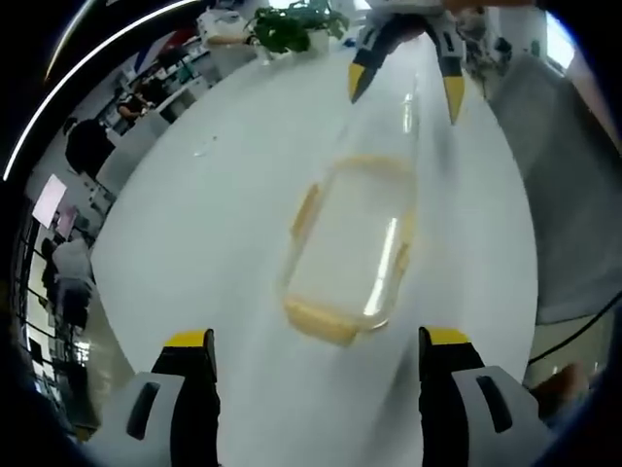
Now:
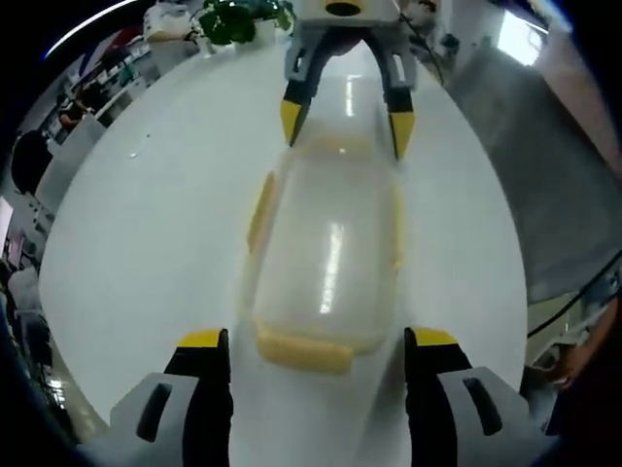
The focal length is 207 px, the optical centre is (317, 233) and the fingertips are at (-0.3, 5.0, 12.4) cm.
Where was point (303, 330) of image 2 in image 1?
[323, 305]
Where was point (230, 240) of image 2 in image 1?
[275, 237]
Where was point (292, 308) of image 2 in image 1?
[319, 288]
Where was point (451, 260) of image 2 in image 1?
[467, 270]
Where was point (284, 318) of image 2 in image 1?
[311, 294]
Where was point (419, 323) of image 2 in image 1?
[434, 324]
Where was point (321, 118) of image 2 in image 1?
[369, 133]
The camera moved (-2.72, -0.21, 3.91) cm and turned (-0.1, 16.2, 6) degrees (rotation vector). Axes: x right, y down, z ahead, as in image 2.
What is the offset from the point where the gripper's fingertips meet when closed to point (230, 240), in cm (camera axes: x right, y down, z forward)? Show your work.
Same point in image 1: (275, 237)
Lens distortion: too large to triangulate
Depth by eye: about 16.8 cm
Right of the camera: about -7.5 cm
Down from the camera: about 0.6 cm
From the fingertips = (right, down, depth) - fingertips = (-7.5, 0.6, 16.8) - (-0.3, 5.0, 12.4) = (-7.2, -4.4, 4.4) cm
Would closing now pinch that exact spot? no
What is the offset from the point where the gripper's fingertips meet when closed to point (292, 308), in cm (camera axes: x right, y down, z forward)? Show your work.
Same point in image 1: (319, 288)
Lens distortion: too large to triangulate
Depth by eye: about 14.1 cm
Right of the camera: about -1.8 cm
Down from the camera: about 5.4 cm
From the fingertips = (right, down, depth) - fingertips = (-1.8, 5.4, 14.1) - (-0.3, 5.0, 12.4) = (-1.5, 0.4, 1.7) cm
Would closing now pinch that exact spot? no
